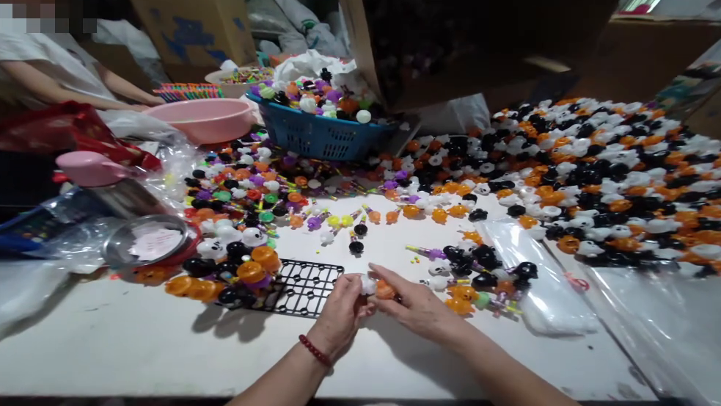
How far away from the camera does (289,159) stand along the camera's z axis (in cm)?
63.0

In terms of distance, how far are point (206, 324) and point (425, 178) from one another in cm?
65.2

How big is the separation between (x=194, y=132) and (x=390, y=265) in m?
0.827

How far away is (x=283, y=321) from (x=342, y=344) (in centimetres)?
11.8

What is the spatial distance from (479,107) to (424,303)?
86.5 cm

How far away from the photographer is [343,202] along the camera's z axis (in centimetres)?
62.3

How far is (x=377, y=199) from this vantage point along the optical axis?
0.644 metres

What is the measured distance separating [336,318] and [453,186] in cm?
56.1

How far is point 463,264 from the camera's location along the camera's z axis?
0.430 m

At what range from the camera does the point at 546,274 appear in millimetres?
442

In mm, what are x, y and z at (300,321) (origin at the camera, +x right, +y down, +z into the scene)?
(-100, 261, 358)

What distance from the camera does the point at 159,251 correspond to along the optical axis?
45.0cm

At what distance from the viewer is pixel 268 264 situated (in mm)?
340

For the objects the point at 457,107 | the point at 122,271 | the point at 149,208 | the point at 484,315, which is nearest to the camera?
the point at 484,315

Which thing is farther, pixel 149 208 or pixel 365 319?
pixel 149 208

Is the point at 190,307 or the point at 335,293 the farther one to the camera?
the point at 190,307

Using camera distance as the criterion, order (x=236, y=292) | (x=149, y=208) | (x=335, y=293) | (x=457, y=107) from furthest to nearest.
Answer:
(x=457, y=107)
(x=149, y=208)
(x=335, y=293)
(x=236, y=292)

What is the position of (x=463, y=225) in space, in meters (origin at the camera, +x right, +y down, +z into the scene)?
(0.255, 0.074, 0.564)

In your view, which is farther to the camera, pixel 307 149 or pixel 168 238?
pixel 307 149

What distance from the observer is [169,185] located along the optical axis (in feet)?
1.988

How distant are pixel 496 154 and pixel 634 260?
1.577ft

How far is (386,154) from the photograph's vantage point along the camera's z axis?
0.744 meters

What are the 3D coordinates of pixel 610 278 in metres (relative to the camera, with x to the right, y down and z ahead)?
(0.504, 0.201, 0.436)
